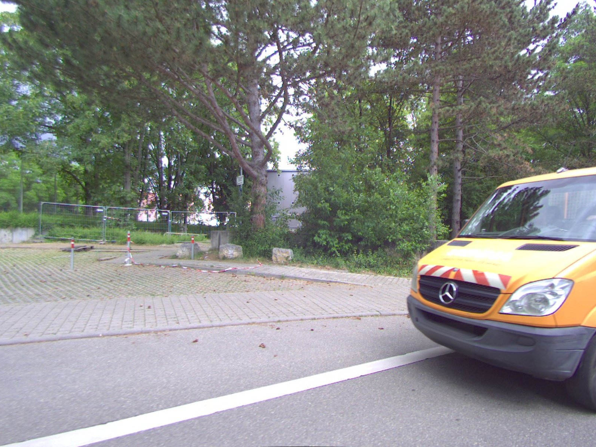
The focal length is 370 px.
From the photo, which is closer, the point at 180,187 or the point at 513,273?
the point at 513,273

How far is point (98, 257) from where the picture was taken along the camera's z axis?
503 inches

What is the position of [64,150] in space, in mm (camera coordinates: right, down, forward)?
(-12809, -3871, 20417)

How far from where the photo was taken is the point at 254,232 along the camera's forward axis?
47.5 feet

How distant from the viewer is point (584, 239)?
3466 millimetres

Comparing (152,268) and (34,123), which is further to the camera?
(34,123)

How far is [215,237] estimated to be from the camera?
56.9 feet

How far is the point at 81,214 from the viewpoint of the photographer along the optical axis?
24743 millimetres

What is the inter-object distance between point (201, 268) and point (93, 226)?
1334cm

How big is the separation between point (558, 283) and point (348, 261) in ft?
28.8

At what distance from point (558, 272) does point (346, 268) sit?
836 cm

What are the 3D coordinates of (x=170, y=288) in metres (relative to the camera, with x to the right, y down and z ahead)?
(-2.78, 1.38, 8.08)

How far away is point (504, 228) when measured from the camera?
523 centimetres

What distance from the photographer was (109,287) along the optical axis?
806 centimetres

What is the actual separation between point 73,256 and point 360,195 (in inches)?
402

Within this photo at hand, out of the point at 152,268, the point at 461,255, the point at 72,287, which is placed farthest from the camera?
the point at 152,268

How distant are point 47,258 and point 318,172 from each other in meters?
9.60

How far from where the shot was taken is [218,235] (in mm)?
17385

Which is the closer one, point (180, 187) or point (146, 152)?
point (180, 187)

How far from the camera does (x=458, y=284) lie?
408cm

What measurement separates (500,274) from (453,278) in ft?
1.77

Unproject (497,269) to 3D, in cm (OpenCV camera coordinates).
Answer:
(197, 44, 359)

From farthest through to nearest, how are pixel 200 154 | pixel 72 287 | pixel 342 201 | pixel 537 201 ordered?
pixel 200 154 > pixel 342 201 > pixel 72 287 > pixel 537 201
